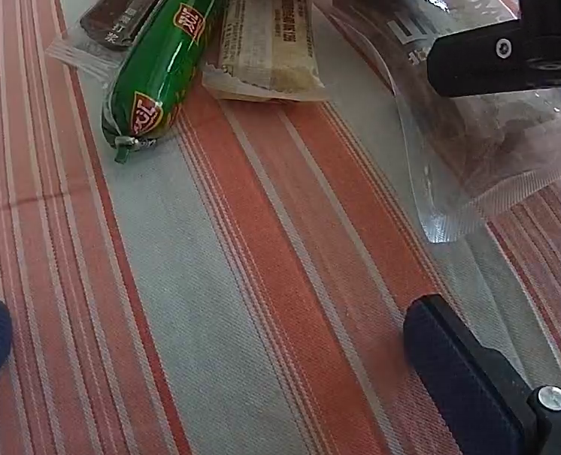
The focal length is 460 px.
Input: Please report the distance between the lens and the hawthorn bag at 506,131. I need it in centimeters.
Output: That's 15.3 cm.
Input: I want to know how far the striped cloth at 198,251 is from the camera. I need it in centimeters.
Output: Roughly 12.6 cm.
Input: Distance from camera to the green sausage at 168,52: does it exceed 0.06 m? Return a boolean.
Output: True
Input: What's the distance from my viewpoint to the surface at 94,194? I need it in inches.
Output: Around 5.1 in.
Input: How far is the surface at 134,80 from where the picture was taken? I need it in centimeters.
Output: It's about 12.7 cm away.
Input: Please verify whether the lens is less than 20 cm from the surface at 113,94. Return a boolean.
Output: True
